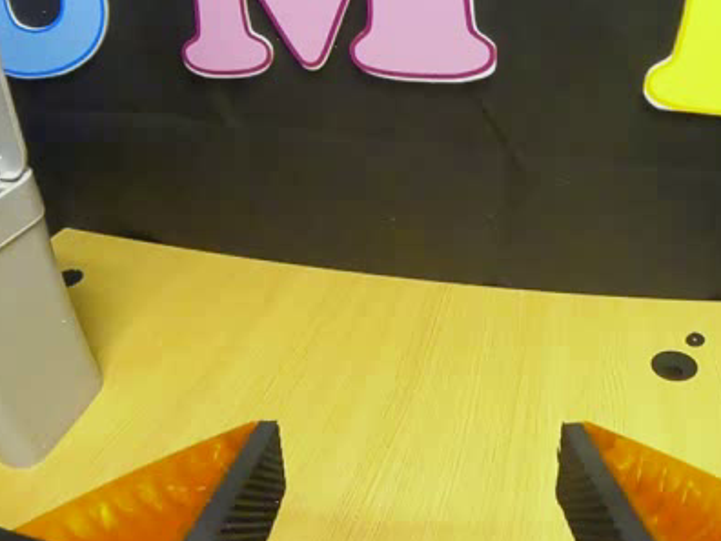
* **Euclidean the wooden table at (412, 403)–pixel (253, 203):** 35.8 centimetres
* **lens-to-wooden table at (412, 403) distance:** 58.6 centimetres
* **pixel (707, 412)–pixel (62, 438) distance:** 67.2 centimetres
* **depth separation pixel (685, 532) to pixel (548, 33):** 39.8 centimetres
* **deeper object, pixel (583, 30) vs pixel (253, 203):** pixel (253, 203)
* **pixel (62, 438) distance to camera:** 54.4 centimetres
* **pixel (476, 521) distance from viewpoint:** 45.3 centimetres
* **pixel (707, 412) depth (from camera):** 51.7 centimetres
